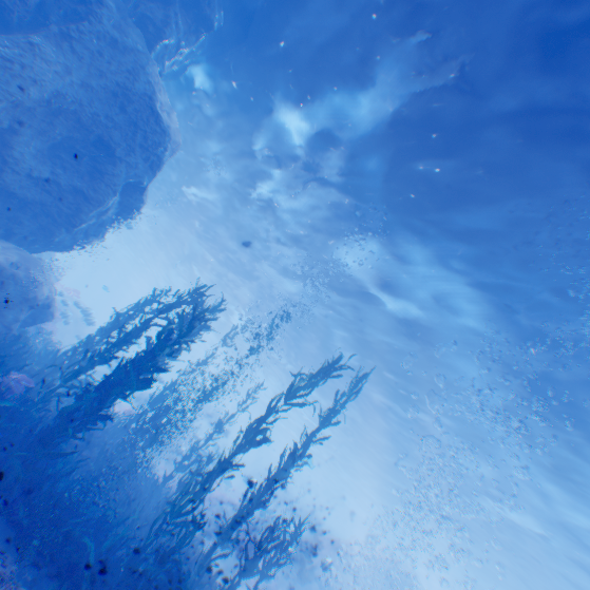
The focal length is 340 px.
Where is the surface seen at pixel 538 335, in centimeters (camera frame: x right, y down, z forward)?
(771, 125, 1104)

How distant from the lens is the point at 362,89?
383 inches

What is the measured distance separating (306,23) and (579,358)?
1287 cm

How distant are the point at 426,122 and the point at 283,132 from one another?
19.2 feet

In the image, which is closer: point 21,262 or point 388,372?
point 21,262

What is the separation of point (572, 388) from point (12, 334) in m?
18.1

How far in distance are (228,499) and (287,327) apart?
52.1 ft

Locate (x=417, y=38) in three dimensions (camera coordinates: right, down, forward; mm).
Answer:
(2938, -6185, 8013)

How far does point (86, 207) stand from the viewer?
37.1ft

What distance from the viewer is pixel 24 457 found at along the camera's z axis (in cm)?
756

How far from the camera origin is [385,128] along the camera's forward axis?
1003 cm

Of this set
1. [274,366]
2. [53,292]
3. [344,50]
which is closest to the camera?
[344,50]

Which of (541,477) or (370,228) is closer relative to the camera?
(370,228)

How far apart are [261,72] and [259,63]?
0.27 metres

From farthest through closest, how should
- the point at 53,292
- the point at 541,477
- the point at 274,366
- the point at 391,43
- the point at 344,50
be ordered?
the point at 274,366 > the point at 541,477 > the point at 53,292 > the point at 344,50 > the point at 391,43

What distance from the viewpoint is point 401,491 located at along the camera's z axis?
3095 cm

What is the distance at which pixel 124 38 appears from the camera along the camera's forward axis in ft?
32.5

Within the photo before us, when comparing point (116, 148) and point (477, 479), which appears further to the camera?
point (477, 479)

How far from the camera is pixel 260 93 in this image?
1253cm

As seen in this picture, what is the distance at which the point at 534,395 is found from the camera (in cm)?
1280

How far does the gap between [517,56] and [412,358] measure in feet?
41.4

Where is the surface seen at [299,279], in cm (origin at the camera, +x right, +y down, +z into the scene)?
(22, -94, 1954)

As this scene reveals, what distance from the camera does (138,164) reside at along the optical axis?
38.6 ft
